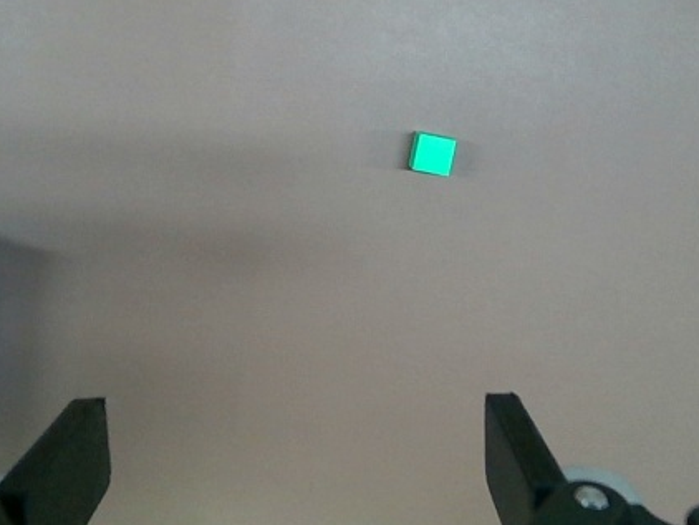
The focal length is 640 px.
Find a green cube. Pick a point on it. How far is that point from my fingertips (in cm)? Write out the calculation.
Where the fingertips would meet: at (298, 406), depth: about 16.4 cm
Green cube: at (433, 149), depth: about 60.1 cm
Forward = object depth - fingertip depth = 60.1 - 16.4 = 43.7 cm
Right of the fingertips: about 9.8 cm
Down from the fingertips: about -8.2 cm
Distance = sqrt(forward^2 + right^2 + down^2) = sqrt(43.7^2 + 9.8^2 + (-8.2)^2) = 45.5 cm
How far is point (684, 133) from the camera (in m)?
0.630
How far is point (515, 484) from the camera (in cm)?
12.3
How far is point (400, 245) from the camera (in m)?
0.650
